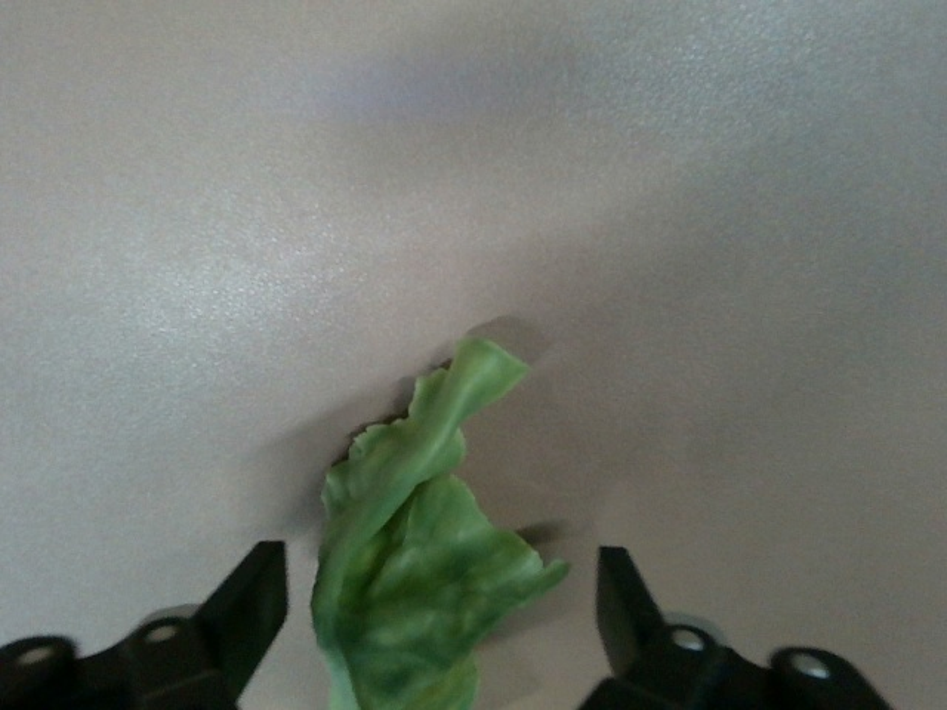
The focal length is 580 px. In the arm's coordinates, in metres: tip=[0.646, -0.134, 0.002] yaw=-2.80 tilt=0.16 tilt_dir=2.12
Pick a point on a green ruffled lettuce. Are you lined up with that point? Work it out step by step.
Green ruffled lettuce: pixel (410, 568)
Going straight down, the gripper lands at: (442, 578)
Error right in the image ≈ -0.006 m
Error up in the image ≈ 0.016 m
Image right, in the arm's axes = (cos(yaw), sin(yaw)) = (cos(-2.80), sin(-2.80)) = (-0.942, -0.335)
Image up, in the arm's axes = (-sin(yaw), cos(yaw)) = (0.335, -0.942)
Move = error right × image right + error up × image up = -0.006 × (-0.942, -0.335) + 0.016 × (0.335, -0.942) = (0.011, -0.013) m
New position = tip + move = (0.646, -0.134) + (0.011, -0.013) = (0.657, -0.147) m
Distance to move = √(0.011² + (-0.013)²) = 0.017 m
Lined up (within 0.02 m)? 0.017 < 0.02, so yes
